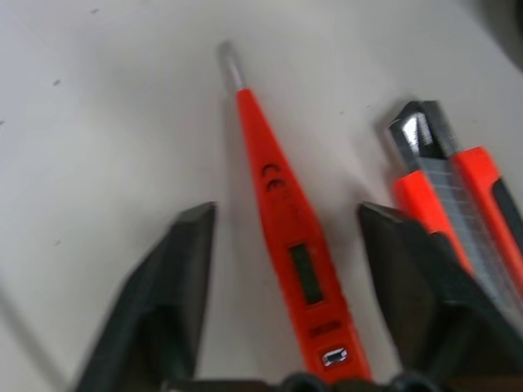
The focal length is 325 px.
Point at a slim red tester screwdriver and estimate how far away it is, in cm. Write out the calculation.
Position in the image: (287, 238)
Opposite edges: (260, 224), (311, 206)
Size in the image = sqrt((311 - 260)^2 + (224 - 206)^2) = 54 px
True size: about 1.6 cm
Distance = focal length * true size / size in the image = 325 * 1.6 / 54 = 9.6 cm
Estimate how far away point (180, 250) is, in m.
0.07
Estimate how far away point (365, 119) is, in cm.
11.0
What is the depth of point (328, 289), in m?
0.09
